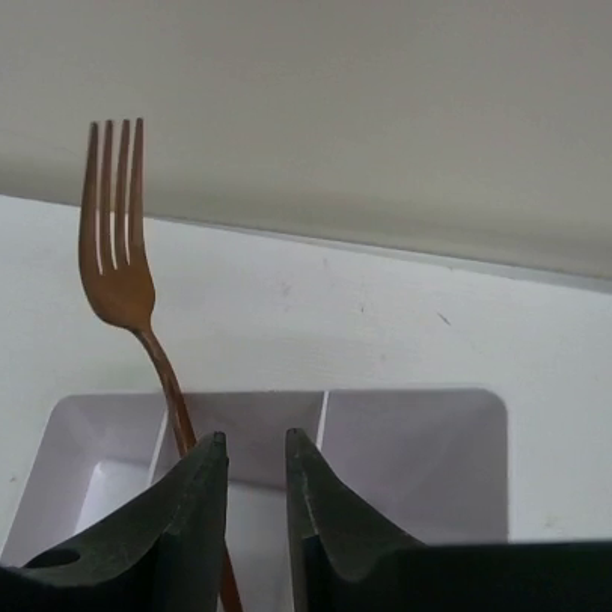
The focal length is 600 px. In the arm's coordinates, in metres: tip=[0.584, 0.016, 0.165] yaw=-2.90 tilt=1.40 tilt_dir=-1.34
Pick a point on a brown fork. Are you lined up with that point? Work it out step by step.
Brown fork: pixel (116, 257)
Where the gripper would land if it went straight down: (251, 558)
Gap right in the image ≈ -0.041 m
Gap up in the image ≈ 0.059 m
Image right, in the arm's axes = (cos(yaw), sin(yaw)) = (cos(-2.90), sin(-2.90)) = (-0.971, -0.239)
Image up, in the arm's axes = (-sin(yaw), cos(yaw)) = (0.239, -0.971)
Move = gap right · image right + gap up · image up = -0.041 · (-0.971, -0.239) + 0.059 · (0.239, -0.971) = (0.054, -0.047) m
Goal = tip + move = (0.584, 0.016) + (0.054, -0.047) = (0.638, -0.031) m
Length of the move = √(0.054² + (-0.047)²) = 0.072 m
Lined up (within 0.02 m)? 0.072 ≥ 0.02, so no
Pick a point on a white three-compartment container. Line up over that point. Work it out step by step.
White three-compartment container: pixel (425, 452)
Where the gripper would land if it went straight down: (251, 558)
Gap right in the image ≈ 0.056 m
Gap up in the image ≈ 0.014 m
Image right, in the arm's axes = (cos(yaw), sin(yaw)) = (cos(-2.90), sin(-2.90)) = (-0.971, -0.239)
Image up, in the arm's axes = (-sin(yaw), cos(yaw)) = (0.239, -0.971)
Move = gap right · image right + gap up · image up = 0.056 · (-0.971, -0.239) + 0.014 · (0.239, -0.971) = (-0.051, -0.027) m
Goal = tip + move = (0.584, 0.016) + (-0.051, -0.027) = (0.533, -0.011) m
Length of the move = √((-0.051)² + (-0.027)²) = 0.058 m
Lined up before the move (within 0.02 m)? 0.058 ≥ 0.02, so no
